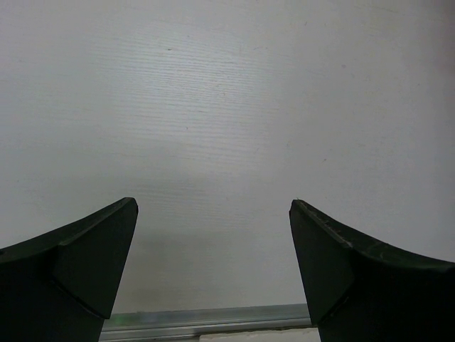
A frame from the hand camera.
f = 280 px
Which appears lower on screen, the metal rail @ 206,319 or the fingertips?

The metal rail @ 206,319

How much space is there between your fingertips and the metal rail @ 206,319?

Around 246 millimeters

